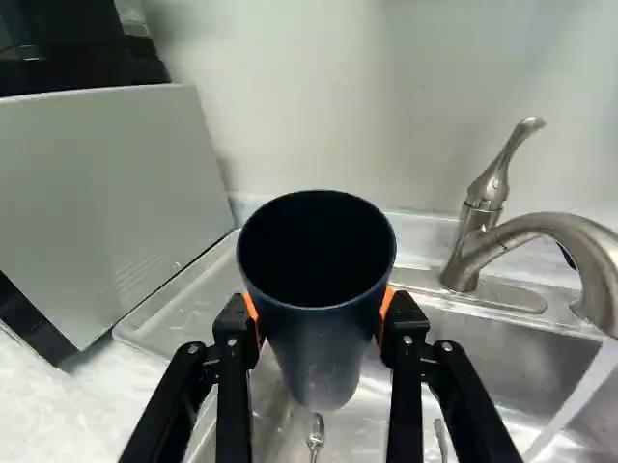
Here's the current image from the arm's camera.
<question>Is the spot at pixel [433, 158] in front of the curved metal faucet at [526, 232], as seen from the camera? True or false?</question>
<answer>False.</answer>
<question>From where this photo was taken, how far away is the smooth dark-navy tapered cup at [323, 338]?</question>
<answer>Approximately 104 millimeters.</answer>
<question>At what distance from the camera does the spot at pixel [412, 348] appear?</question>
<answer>Approximately 118 millimeters.</answer>
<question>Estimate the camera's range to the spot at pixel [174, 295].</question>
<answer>Approximately 411 millimeters.</answer>
